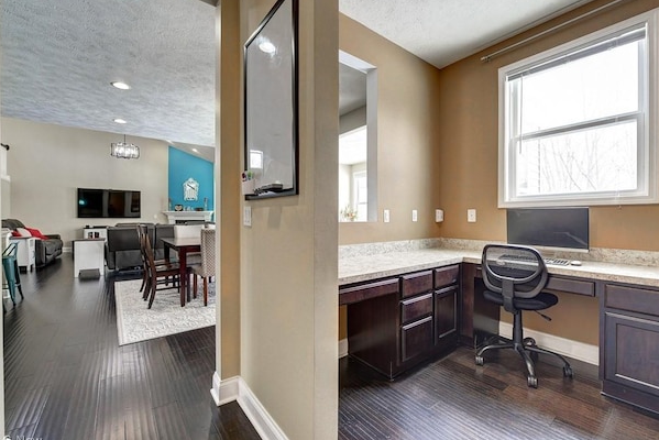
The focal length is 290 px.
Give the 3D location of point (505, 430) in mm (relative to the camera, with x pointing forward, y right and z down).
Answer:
(1569, 955, 1145)

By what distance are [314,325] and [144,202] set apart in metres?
9.73

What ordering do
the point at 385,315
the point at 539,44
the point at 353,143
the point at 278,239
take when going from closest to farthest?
the point at 278,239 → the point at 385,315 → the point at 539,44 → the point at 353,143

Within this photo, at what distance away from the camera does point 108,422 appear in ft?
5.33

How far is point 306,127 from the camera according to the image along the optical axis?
1226mm

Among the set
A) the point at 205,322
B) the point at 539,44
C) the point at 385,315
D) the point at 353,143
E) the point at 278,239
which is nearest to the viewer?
the point at 278,239

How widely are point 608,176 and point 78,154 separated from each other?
11.2 metres

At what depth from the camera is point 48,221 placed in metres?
7.92

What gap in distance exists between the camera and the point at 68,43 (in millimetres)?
2893

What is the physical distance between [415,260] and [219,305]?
1470 millimetres

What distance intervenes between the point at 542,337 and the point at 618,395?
72 cm

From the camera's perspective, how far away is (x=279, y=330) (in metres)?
1.42

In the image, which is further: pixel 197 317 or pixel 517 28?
pixel 197 317

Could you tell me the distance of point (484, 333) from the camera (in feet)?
8.64

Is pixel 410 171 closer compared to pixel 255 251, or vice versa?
pixel 255 251

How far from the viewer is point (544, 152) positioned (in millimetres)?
2596

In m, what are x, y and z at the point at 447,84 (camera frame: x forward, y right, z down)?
(3.22, 1.31, -1.51)

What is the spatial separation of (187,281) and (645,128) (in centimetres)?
482

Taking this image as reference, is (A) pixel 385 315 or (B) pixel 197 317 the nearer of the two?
(A) pixel 385 315

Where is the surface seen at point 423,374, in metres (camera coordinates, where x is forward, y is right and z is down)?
(2.14, 0.69, 1.14)

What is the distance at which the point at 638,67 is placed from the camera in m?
2.09

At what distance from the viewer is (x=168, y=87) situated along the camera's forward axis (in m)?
3.91

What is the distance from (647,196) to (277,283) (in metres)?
2.62
